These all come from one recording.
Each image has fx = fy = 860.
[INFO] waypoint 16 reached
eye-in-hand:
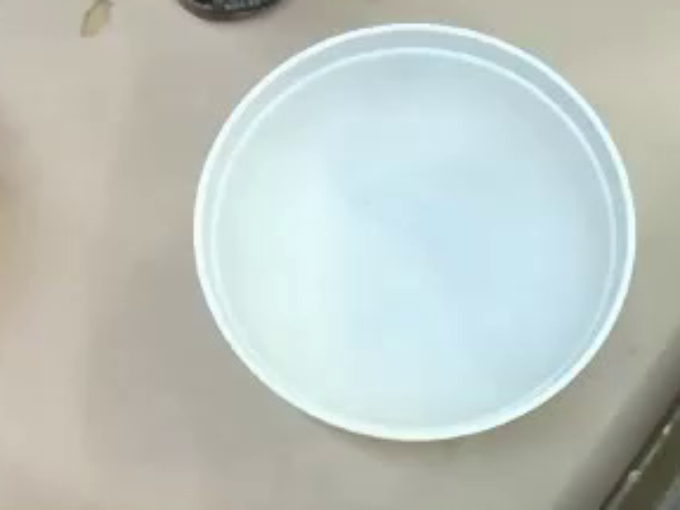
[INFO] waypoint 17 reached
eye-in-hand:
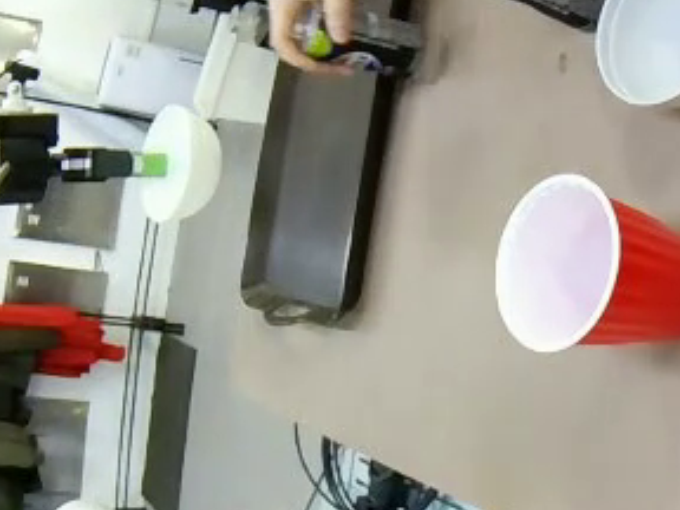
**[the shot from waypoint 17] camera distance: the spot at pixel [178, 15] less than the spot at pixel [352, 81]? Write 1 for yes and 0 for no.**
0

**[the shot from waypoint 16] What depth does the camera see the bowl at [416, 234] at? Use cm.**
~26.3 cm

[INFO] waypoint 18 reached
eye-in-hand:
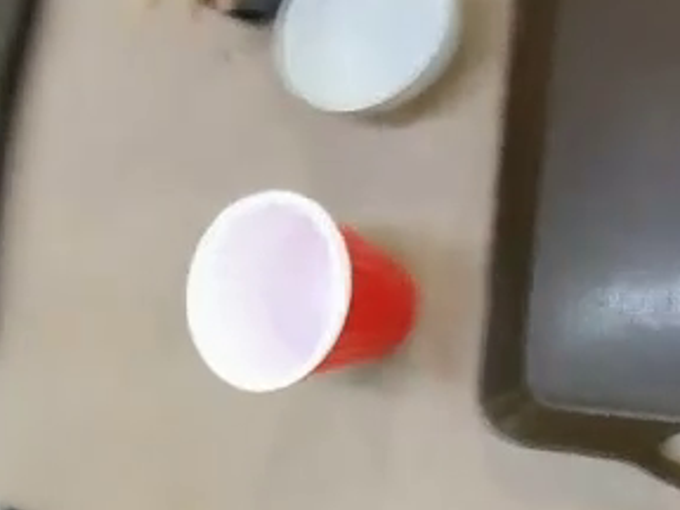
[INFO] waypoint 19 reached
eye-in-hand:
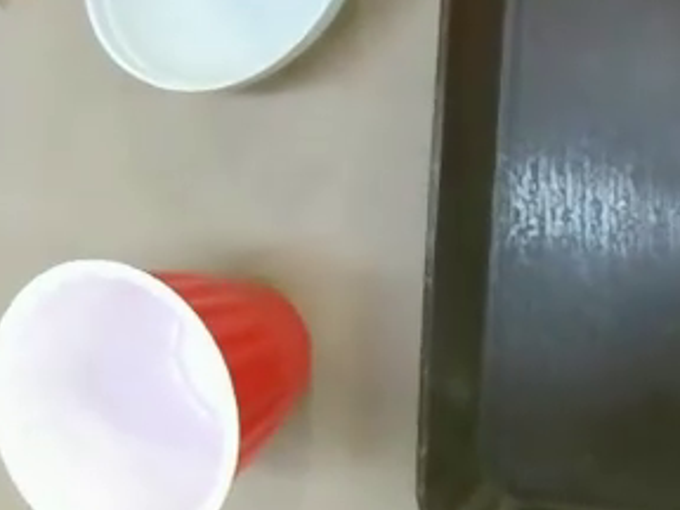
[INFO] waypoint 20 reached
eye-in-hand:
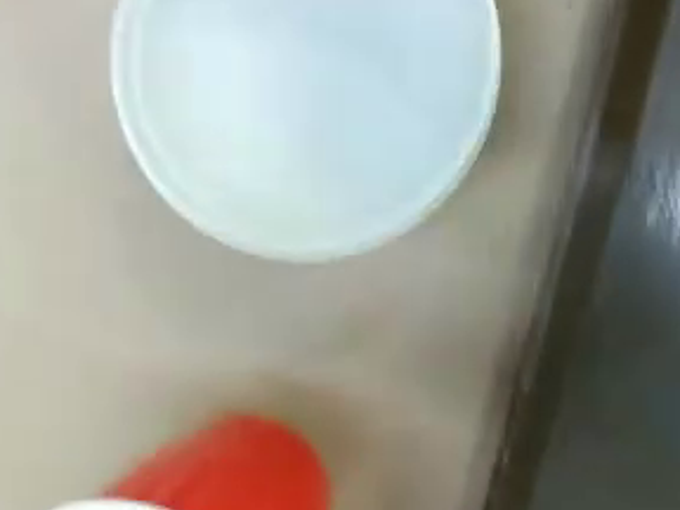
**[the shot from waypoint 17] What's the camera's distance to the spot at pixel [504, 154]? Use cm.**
~68.8 cm

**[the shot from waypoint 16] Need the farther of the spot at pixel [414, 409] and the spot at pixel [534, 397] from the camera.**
the spot at pixel [414, 409]

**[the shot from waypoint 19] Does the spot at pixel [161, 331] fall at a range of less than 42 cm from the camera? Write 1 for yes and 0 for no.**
1

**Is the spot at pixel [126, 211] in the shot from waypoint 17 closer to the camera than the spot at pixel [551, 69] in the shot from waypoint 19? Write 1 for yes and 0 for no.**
0

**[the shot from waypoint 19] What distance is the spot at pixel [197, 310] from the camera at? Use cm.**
~26.1 cm

